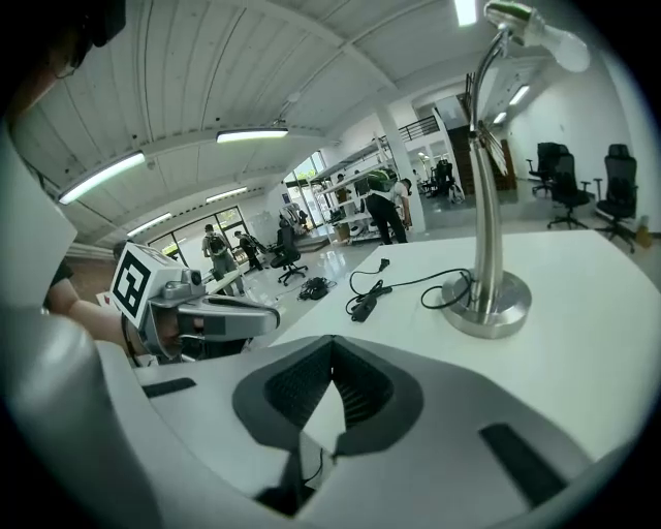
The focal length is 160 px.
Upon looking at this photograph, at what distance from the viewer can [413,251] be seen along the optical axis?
1.568 ft

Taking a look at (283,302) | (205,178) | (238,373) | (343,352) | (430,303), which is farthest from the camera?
(205,178)

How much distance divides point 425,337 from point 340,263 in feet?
8.736

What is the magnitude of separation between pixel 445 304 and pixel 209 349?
32.9 centimetres

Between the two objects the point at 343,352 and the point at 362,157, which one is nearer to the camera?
the point at 343,352

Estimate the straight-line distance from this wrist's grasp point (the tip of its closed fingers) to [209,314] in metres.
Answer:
0.111

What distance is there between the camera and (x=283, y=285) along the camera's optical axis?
2916mm

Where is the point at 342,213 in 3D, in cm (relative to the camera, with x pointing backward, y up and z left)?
(-381.0, 120.5, -23.9)

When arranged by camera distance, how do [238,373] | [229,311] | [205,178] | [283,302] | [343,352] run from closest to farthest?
[238,373], [343,352], [229,311], [283,302], [205,178]

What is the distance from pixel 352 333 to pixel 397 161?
3294mm

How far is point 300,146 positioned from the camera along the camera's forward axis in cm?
346.3

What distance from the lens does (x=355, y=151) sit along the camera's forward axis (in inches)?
102.92

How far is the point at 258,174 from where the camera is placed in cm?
386.8

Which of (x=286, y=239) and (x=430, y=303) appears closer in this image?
(x=430, y=303)

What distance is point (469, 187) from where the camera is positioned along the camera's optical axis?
3.043 metres

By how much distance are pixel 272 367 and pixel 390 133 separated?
3545 mm

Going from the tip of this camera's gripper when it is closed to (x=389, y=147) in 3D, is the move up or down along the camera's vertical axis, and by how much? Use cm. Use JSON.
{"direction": "up", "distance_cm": 224.6}

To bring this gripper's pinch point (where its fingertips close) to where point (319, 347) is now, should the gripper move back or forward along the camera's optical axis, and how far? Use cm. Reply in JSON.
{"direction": "back", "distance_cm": 2.0}

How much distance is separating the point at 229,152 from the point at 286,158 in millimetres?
1779

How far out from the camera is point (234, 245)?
184.93 inches

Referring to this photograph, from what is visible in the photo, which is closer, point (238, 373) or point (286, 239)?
point (238, 373)

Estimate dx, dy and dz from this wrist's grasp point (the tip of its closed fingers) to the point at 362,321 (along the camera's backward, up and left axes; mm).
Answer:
(-182, -65, -64)

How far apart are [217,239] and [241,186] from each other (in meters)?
2.335

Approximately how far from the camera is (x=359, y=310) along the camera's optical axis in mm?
289

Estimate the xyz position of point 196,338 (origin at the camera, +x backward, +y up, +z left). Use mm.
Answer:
(-117, -78, 137)

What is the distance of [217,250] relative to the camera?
269.7 cm

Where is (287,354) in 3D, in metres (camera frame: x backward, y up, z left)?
(-0.071, -0.048, 0.023)
